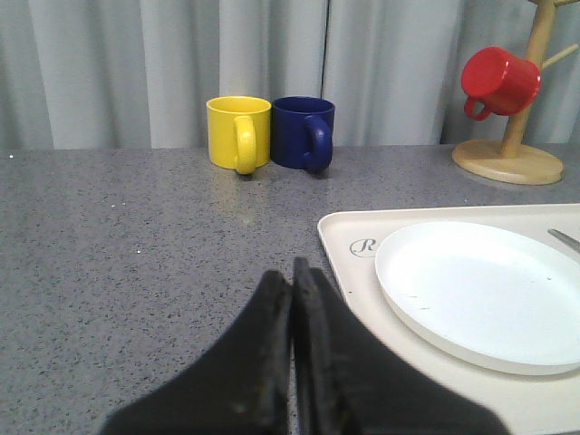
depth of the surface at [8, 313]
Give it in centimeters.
About 34.6 cm.
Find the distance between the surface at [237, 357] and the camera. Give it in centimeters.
About 7.6 cm.
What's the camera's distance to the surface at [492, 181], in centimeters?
About 61.4 cm.
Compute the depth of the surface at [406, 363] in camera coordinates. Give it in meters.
About 0.073 m.
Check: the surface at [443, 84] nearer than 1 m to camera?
Yes.
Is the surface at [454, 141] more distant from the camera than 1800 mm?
No.
